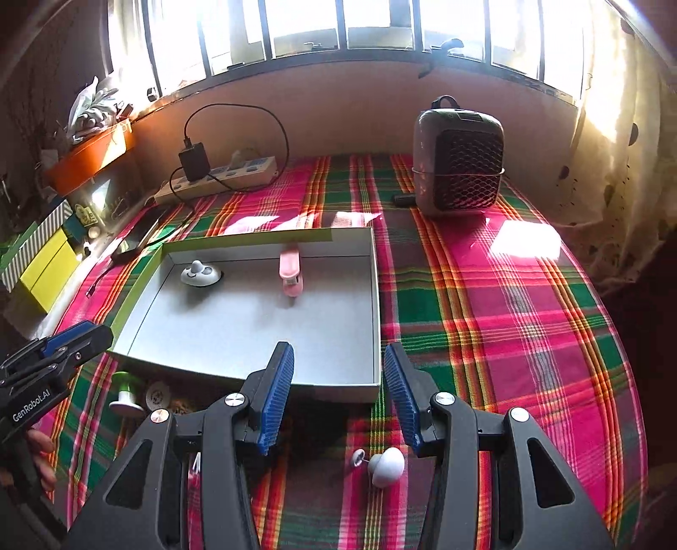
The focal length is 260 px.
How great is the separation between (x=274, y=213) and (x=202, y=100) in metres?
0.350

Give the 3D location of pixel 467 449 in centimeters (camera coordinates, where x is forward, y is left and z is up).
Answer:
(5.2, -3.5, -4.4)

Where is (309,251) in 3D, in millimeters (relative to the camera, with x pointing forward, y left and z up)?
(252, 26, 32)

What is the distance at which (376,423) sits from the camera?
0.491 feet

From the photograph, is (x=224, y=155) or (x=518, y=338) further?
(x=224, y=155)

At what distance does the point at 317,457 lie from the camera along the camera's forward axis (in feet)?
0.451

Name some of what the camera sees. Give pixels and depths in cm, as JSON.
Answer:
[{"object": "white knob", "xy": [386, 466], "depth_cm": 11.2}, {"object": "heater", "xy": [458, 163], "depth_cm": 23.6}]

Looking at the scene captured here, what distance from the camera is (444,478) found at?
1.77 inches

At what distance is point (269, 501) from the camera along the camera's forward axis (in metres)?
0.116

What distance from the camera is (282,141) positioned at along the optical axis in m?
0.462

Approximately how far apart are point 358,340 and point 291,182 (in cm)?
30.8

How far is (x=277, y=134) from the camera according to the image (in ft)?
1.480

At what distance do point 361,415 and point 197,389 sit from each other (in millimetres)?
118

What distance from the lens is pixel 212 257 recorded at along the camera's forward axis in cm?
26.5

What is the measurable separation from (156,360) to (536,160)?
739 millimetres

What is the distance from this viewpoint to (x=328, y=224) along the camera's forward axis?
0.299 meters

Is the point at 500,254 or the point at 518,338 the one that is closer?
the point at 518,338

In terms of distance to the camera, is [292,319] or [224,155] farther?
[224,155]
